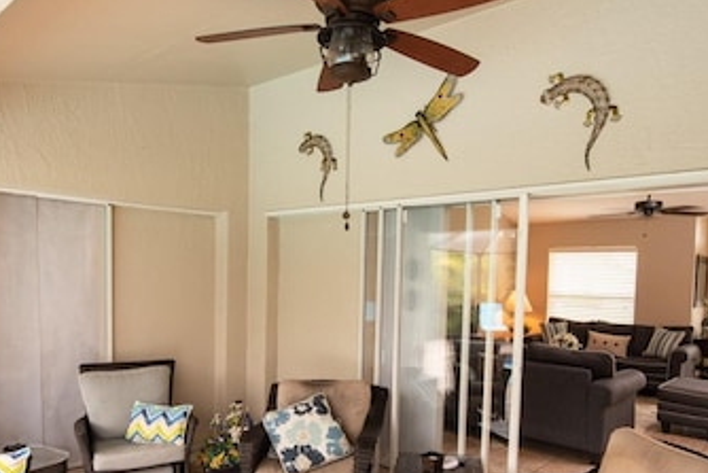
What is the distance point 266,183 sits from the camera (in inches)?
194

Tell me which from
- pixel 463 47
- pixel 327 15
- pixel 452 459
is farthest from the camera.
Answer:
pixel 463 47

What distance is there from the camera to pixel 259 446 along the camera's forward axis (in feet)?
11.0

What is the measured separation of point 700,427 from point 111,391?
17.4 ft

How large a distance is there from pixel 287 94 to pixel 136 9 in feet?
5.91

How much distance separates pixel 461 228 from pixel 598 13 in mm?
1420

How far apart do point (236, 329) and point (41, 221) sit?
1699 millimetres

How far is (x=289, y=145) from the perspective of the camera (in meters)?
4.73

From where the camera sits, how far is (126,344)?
4.40 metres

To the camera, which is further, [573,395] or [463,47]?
[573,395]

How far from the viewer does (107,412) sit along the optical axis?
3.77 meters

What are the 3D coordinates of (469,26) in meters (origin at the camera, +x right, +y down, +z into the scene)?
(0.73, -1.27, 3.62)

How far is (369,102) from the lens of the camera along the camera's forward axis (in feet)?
13.6

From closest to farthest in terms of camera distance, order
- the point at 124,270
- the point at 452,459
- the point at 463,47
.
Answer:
the point at 452,459
the point at 463,47
the point at 124,270

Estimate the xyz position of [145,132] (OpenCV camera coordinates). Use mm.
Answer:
(-1588, -762, 4483)

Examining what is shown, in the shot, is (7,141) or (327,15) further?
(7,141)

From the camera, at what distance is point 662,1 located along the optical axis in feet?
9.29

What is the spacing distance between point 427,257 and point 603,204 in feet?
15.0

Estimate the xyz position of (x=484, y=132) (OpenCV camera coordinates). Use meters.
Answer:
(0.81, -0.62, 3.50)

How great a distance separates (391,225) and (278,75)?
1599 mm

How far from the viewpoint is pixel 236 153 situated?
4988 mm

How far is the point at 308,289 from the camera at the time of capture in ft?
15.4

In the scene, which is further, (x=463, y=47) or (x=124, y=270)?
(x=124, y=270)
